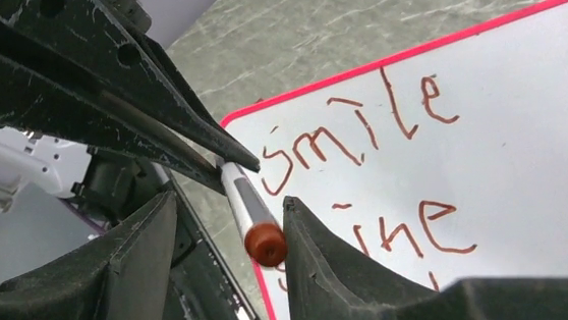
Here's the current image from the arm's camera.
Q: Is the whiteboard at pixel 471,154 still farther away than 29 centimeters along the line the tool tip is pointing? Reply YES or NO.
A: NO
Q: lateral delta fingertips to the marker
(in cm) Tell me briefly.
A: 1.0 centimeters to the right to line up with the marker.
Q: how far left or right do the fingers have to go to be in line with the whiteboard at pixel 471,154
(in cm) Tell me briefly.
A: 17.0 centimeters to the right, approximately.
